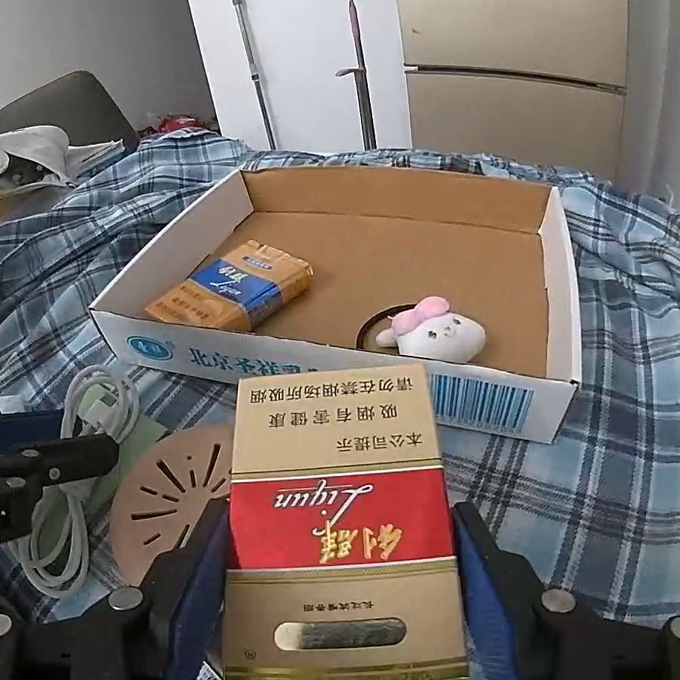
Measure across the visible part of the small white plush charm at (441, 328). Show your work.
Physical span: about 4.5 cm
Endpoints: (391, 321), (486, 336)
Span in the image = sqrt((486 - 391)^2 + (336 - 321)^2) = 96 px
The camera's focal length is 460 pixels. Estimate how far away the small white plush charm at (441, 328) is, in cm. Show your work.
Distance = focal length * physical span / span in the image = 460 * 4.5 / 96 = 21.6 cm
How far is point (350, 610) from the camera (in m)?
0.095
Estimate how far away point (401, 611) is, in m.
0.094
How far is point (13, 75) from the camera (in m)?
1.610
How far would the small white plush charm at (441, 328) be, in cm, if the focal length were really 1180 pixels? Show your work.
Distance = focal length * physical span / span in the image = 1180 * 4.5 / 96 = 55.3 cm
